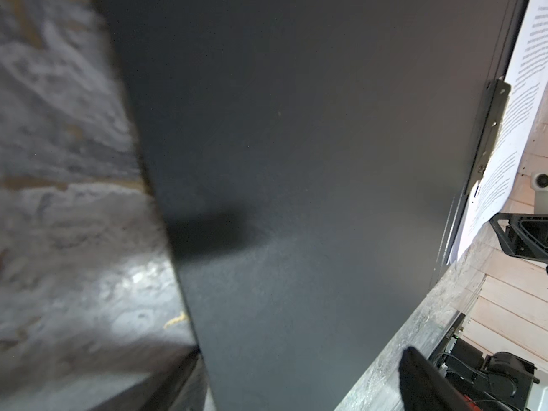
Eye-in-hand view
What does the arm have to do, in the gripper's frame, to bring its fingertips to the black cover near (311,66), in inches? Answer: To get to the black cover near (311,66): 0.1 inches to the right, 3.3 inches up and 1.0 inches forward.
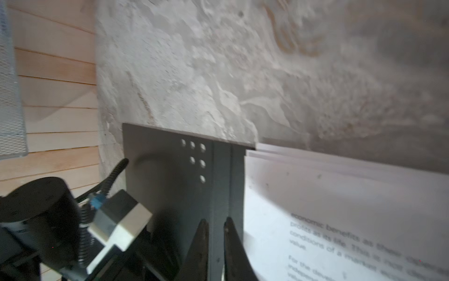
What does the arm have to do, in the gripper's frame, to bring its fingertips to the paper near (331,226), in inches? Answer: To get to the paper near (331,226): 2.6 inches to the right, 0.3 inches up and 0.3 inches back.
